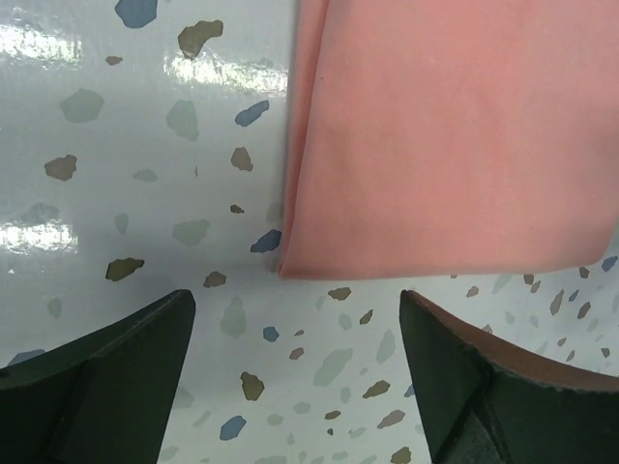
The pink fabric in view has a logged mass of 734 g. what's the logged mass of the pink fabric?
734 g
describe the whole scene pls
A smooth peach-pink cloth, apparently folded along its left side, covers much of the upper right. It sits on a shiny light surface speckled with brown, blue and grey-green chips, with bright reflections at the upper left. Two dark gripper fingers come in from the bottom left and bottom right corners.
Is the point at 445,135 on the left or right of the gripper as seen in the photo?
right
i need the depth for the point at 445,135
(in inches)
around 7.6 in
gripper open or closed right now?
Open
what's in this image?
A piece of peach-pink fabric lies on a glossy, pale terrazzo-patterned surface, with two dark gripper fingers at the bottom of the frame.
